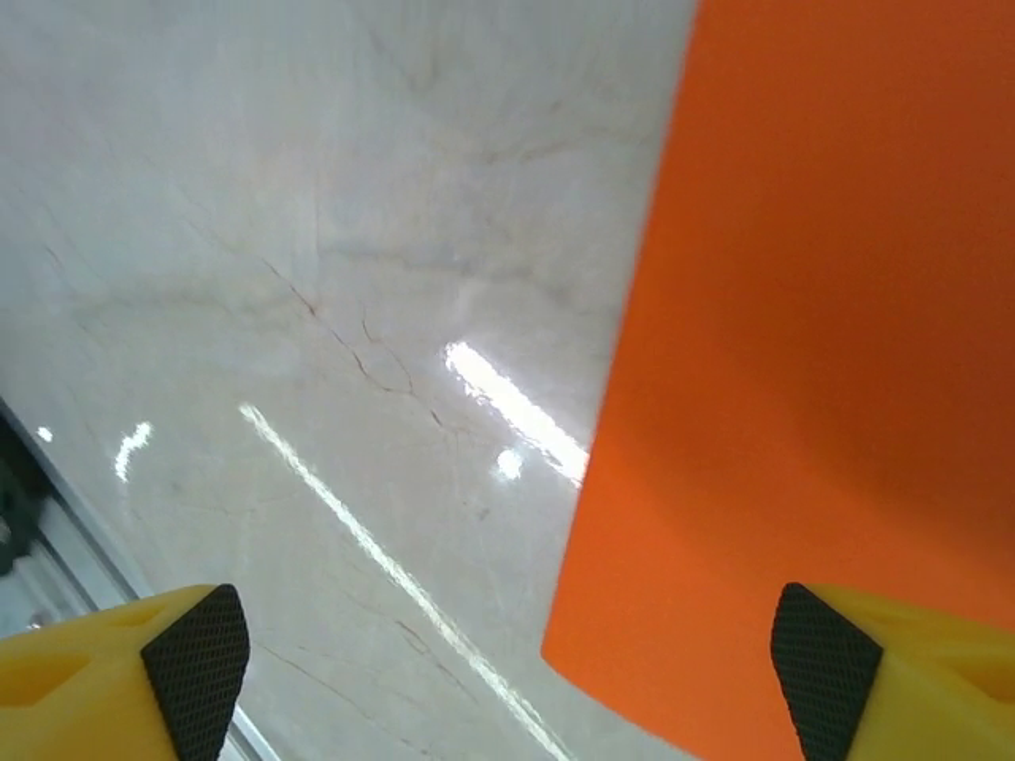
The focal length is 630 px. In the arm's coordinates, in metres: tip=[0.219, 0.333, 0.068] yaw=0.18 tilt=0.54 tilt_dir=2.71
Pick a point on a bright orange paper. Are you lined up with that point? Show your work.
Bright orange paper: pixel (809, 420)
Where the gripper would land: (621, 495)
Gap right in the image ≈ 0.038 m
Gap up in the image ≈ 0.020 m
Image right, in the arm's axes = (cos(yaw), sin(yaw)) = (cos(0.18), sin(0.18)) = (0.984, 0.179)
Image up, in the arm's axes = (-sin(yaw), cos(yaw)) = (-0.179, 0.984)
Move = gap right · image right + gap up · image up = 0.038 · (0.984, 0.179) + 0.020 · (-0.179, 0.984) = (0.034, 0.026) m
Target = tip + move = (0.219, 0.333) + (0.034, 0.026) = (0.253, 0.359) m
Distance to move = √(0.034² + 0.026²) = 0.043 m
Lined up (within 0.02 m)? 0.043 ≥ 0.02, so no
